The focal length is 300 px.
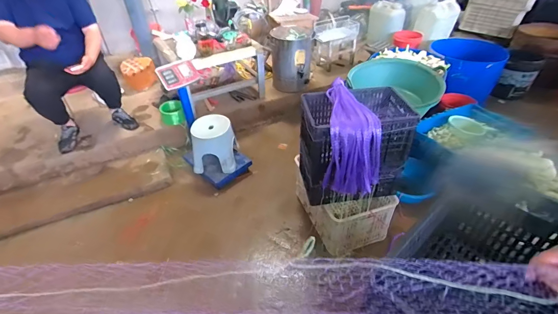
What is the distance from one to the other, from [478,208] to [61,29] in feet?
7.431

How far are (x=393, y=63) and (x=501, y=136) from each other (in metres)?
0.923

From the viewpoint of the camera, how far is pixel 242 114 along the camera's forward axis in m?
2.351

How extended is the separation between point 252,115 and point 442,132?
1403 millimetres

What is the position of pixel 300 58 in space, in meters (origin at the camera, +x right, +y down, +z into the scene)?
(0.171, -0.774, 2.356)

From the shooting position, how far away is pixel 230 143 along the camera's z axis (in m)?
1.929

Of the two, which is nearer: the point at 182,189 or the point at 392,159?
the point at 392,159

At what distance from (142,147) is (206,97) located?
61.6cm

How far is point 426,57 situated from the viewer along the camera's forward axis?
8.007ft

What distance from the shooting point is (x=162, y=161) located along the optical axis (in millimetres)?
2128

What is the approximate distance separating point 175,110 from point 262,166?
780 millimetres

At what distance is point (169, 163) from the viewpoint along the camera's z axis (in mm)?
2107

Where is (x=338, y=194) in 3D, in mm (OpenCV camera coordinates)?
(270, 169, 1346)

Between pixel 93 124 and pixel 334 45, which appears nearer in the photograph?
pixel 93 124

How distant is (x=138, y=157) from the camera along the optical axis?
7.086ft

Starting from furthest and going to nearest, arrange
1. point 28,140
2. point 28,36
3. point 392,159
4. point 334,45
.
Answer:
point 334,45 → point 28,140 → point 28,36 → point 392,159

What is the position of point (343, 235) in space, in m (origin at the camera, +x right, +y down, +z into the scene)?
(0.304, 0.371, 1.417)

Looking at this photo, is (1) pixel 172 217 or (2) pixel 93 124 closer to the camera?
(1) pixel 172 217

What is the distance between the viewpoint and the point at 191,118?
210.9cm

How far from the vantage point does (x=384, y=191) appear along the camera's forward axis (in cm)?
151.7

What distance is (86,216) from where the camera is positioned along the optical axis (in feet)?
5.875

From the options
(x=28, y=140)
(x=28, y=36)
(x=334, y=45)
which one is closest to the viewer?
(x=28, y=36)

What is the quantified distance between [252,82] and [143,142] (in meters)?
0.944
